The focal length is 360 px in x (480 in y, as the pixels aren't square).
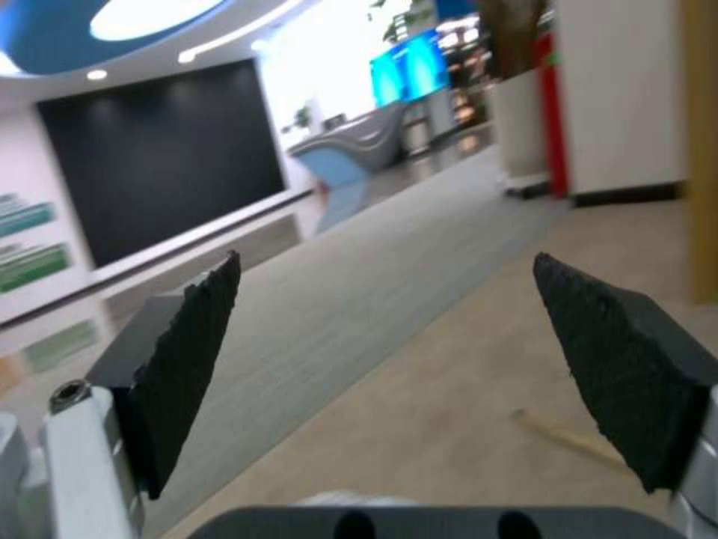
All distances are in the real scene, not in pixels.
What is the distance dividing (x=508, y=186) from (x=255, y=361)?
145.2cm

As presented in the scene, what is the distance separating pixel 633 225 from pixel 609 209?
0.175 m

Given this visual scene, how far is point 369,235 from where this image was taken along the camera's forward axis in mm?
2345

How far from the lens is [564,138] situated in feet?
5.002

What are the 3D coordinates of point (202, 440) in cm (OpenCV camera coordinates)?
(-44.7, 36.6, 100.4)

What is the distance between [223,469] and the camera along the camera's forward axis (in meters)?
0.854

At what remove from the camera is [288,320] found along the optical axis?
1.579 meters

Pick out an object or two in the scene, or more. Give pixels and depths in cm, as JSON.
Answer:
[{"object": "wooden stick", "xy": [569, 439], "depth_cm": 56.6}]

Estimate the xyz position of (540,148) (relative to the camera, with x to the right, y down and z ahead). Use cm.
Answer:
(90.7, -45.3, 176.5)

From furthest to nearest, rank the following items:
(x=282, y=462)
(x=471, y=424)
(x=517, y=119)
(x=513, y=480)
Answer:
(x=517, y=119), (x=282, y=462), (x=471, y=424), (x=513, y=480)

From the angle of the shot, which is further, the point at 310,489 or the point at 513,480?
the point at 310,489

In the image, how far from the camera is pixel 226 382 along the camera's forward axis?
1272mm

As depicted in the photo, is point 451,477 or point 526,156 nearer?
point 451,477

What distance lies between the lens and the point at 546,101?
1603mm

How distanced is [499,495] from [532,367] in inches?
10.74

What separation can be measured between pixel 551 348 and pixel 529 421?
0.627 feet

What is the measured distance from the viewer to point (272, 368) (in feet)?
4.041

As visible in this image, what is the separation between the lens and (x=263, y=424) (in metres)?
0.959
